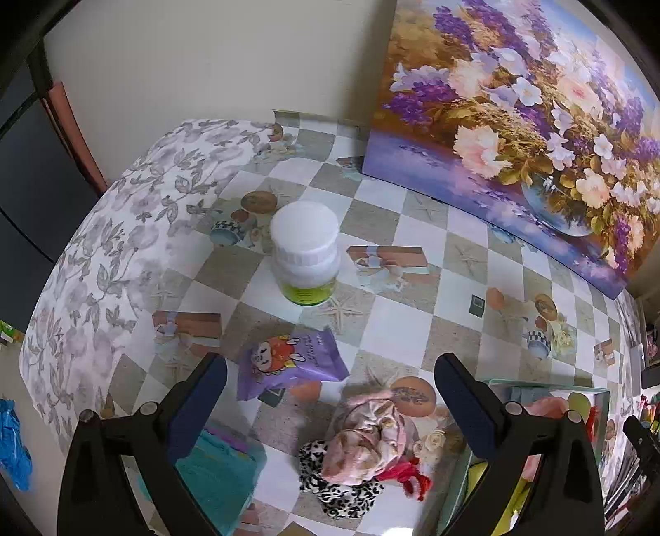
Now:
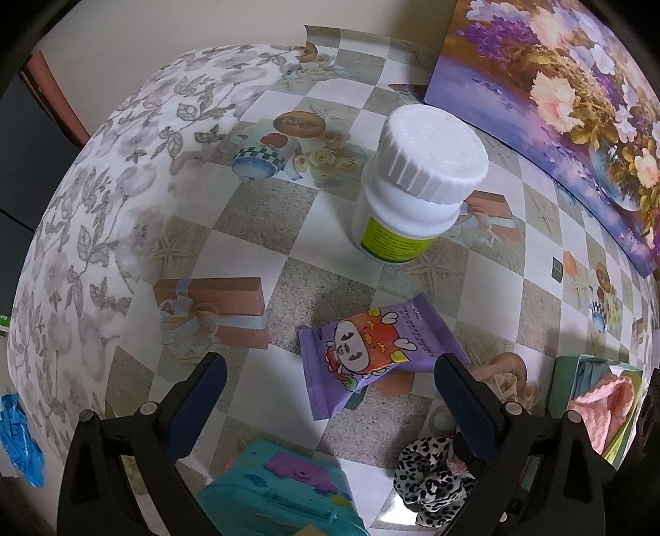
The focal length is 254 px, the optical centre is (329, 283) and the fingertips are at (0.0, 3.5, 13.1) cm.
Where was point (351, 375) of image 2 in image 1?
[260, 373]
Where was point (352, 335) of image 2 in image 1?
[265, 350]
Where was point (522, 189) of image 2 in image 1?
[444, 238]
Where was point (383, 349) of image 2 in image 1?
[281, 359]
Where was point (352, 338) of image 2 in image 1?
[265, 352]
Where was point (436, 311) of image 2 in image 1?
[335, 340]
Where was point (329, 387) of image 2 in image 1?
[249, 382]
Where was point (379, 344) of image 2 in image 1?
[280, 355]
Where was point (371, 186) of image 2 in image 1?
[274, 257]
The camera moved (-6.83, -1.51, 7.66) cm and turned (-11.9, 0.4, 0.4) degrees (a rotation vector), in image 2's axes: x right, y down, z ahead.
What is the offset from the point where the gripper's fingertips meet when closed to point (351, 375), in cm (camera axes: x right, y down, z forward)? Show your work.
Match in image 1: (260, 373)
Lens distortion: too large to triangulate
Depth ≈ 12.5 cm
Right of the camera ≈ 1.1 cm
Down from the camera ≈ 4.8 cm
From the fingertips = (right, down, depth) − fingertips = (1.1, 4.8, 12.5) − (0.0, 3.5, 13.1) = (1.1, 1.3, -0.6) cm
Between the fingers? maybe
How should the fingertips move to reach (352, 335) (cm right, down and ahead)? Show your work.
Match in image 1: (265, 350)
Lens distortion: small
Corrected for the turn = (265, 350) rotated by (11.9, -0.4, -0.4) degrees = (265, 296)
Parallax in x = 265 − 352 = -87 px
Pixels from centre = 265 − 329 = -64 px
Depth = (focal length × move right − pixels from centre × move ahead) ÷ parallax = (254 × (-6.83) − (-64) × 7.66) ÷ (-87) = (-1734.82 − (-490.24)) ÷ (-87) = -1244.58 ÷ (-87) = 14.3 cm
Right of the camera = (x − centre x) × depth ÷ focal length = (352 − 329) × 14.3 ÷ 254 = 1.3 cm
Down from the camera = (y − centre y) × depth ÷ focal length = (335 − 283) × 14.3 ÷ 254 = 2.9 cm
From the fingertips = (right, down, depth) − fingertips = (1.3, 2.9, 14.3) − (0.0, 3.5, 13.1) = (1.3, -0.6, 1.2) cm
Between the fingers? maybe
